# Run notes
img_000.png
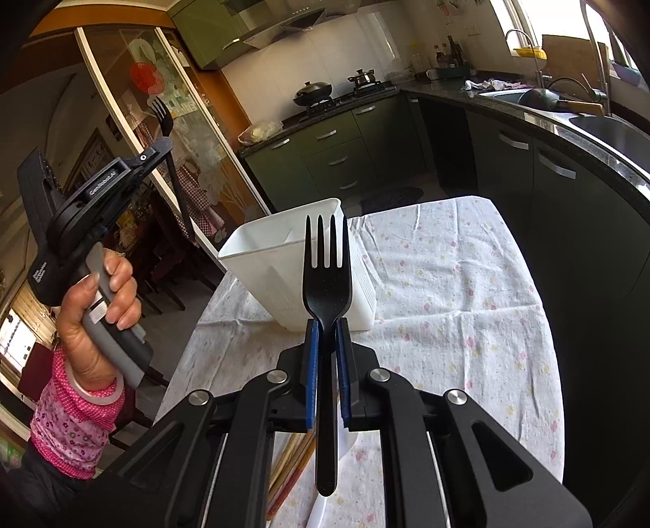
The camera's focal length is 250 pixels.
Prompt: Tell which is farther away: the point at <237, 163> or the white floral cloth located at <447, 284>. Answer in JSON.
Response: {"estimate": "point at <237, 163>"}

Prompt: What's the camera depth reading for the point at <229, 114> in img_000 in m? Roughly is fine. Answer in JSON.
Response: {"estimate_m": 1.7}

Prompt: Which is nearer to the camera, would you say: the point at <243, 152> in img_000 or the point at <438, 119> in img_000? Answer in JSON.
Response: {"estimate": "point at <438, 119> in img_000"}

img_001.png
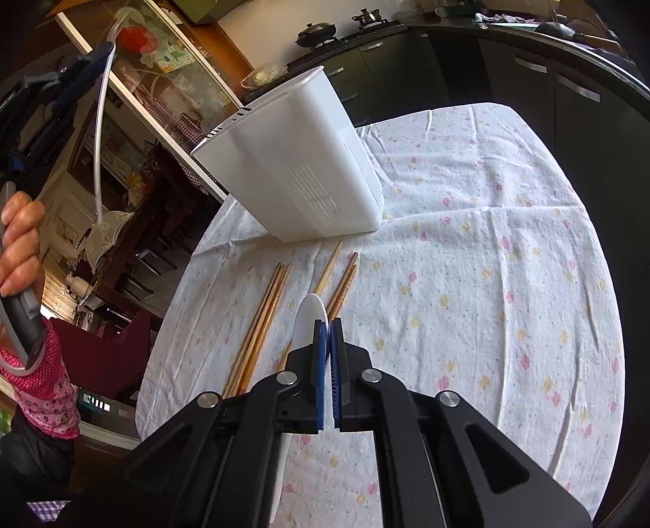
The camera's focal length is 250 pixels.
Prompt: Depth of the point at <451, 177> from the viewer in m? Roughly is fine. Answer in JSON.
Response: {"estimate_m": 0.2}

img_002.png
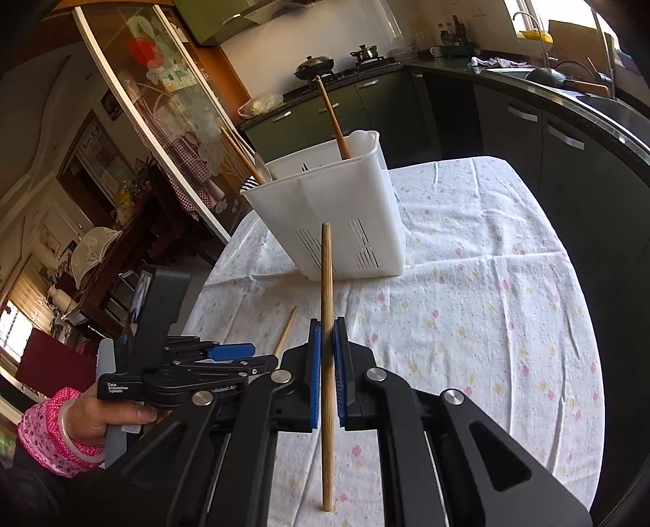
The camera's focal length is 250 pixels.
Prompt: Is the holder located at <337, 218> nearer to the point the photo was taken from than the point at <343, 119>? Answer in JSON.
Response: {"estimate": true}

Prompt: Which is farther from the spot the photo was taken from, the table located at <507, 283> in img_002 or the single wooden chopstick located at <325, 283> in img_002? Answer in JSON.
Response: {"estimate": "table"}

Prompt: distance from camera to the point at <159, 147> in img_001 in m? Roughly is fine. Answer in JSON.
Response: {"estimate_m": 1.2}

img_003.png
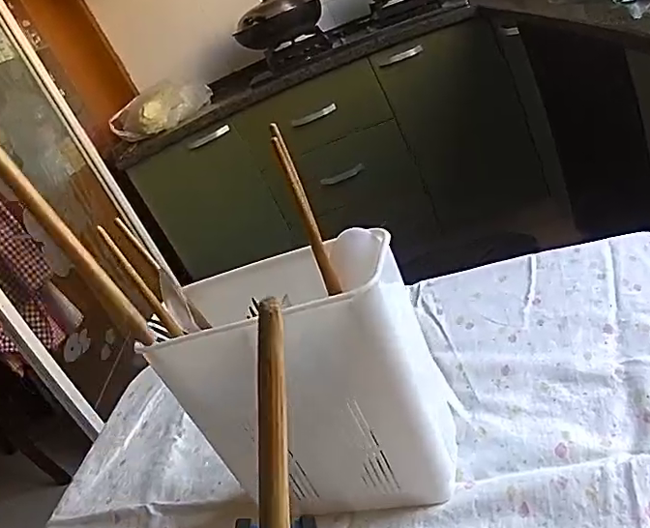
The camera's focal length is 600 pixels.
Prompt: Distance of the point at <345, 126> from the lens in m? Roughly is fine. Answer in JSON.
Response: {"estimate_m": 1.9}

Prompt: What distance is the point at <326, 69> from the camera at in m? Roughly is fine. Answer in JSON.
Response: {"estimate_m": 1.8}

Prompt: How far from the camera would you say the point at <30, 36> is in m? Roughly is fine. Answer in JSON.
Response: {"estimate_m": 1.7}

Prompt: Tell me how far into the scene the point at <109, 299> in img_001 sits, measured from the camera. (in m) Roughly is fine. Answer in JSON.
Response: {"estimate_m": 1.2}

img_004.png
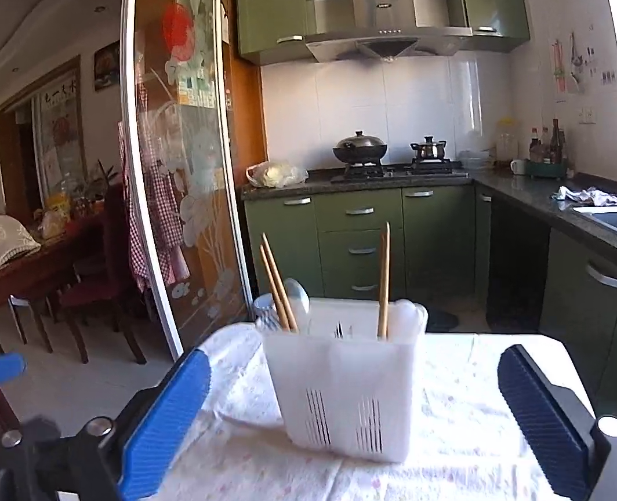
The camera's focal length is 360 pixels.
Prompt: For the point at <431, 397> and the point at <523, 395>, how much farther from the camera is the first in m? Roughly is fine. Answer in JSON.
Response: {"estimate_m": 0.3}

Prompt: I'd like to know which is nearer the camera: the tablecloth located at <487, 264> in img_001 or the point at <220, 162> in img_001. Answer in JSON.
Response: {"estimate": "tablecloth located at <487, 264> in img_001"}

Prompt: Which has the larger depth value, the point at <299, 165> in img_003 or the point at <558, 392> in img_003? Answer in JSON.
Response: {"estimate": "point at <299, 165> in img_003"}

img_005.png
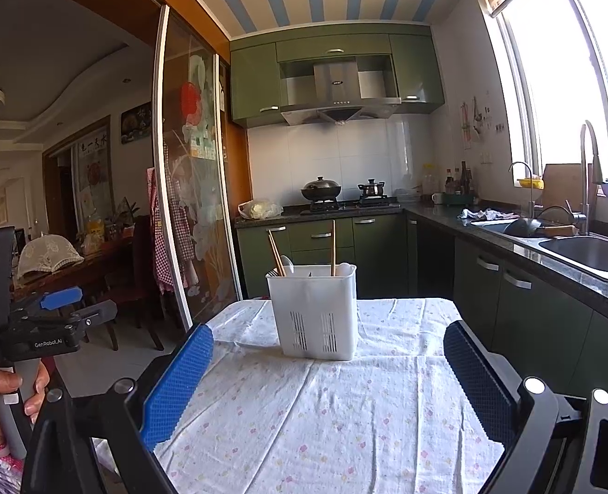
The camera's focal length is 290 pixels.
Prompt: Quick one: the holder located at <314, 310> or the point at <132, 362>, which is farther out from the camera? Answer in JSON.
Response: {"estimate": "point at <132, 362>"}

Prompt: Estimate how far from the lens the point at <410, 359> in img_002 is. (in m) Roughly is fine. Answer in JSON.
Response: {"estimate_m": 0.2}

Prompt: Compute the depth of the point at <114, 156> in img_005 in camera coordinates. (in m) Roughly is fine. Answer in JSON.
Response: {"estimate_m": 2.7}

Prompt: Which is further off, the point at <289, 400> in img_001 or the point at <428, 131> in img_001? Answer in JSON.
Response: {"estimate": "point at <428, 131> in img_001"}

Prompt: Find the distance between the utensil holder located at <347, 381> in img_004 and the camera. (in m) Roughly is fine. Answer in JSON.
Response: {"estimate_m": 0.3}

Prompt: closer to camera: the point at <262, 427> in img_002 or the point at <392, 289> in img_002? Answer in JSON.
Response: {"estimate": "point at <262, 427> in img_002"}

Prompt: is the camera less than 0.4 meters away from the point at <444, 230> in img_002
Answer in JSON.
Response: {"estimate": true}

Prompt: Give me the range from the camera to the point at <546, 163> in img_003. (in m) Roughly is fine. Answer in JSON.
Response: {"estimate_m": 1.8}

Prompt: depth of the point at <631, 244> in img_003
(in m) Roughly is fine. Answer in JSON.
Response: {"estimate_m": 0.5}

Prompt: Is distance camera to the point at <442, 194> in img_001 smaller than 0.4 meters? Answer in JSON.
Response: {"estimate": true}

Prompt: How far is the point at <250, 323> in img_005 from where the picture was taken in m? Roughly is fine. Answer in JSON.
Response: {"estimate_m": 0.6}

